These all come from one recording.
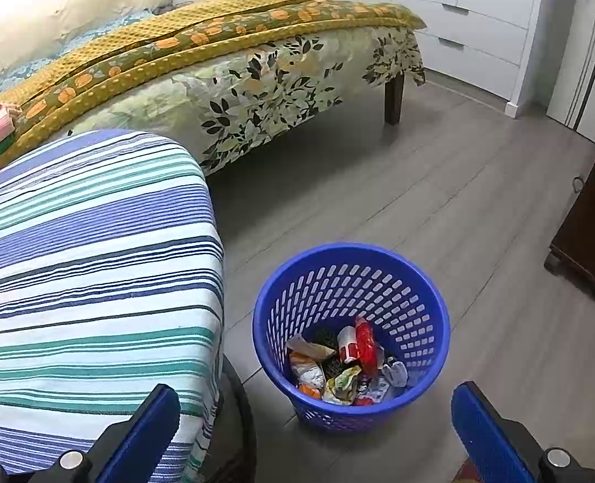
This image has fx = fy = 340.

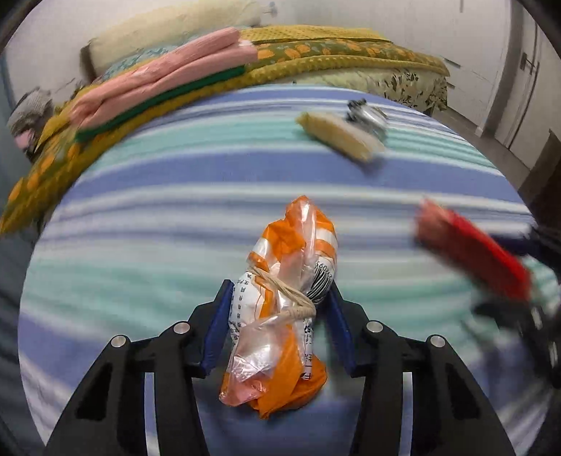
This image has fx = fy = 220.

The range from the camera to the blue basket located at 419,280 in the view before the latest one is four hundred fifty-seven millimetres.
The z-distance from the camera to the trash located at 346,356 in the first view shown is five hundred fifty-four millimetres.
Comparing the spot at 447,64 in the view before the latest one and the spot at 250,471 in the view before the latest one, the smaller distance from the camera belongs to the spot at 250,471 in the view before the latest one.
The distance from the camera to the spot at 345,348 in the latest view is seventy-three millimetres.
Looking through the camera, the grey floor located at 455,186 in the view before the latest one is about one thousand fifteen millimetres away.
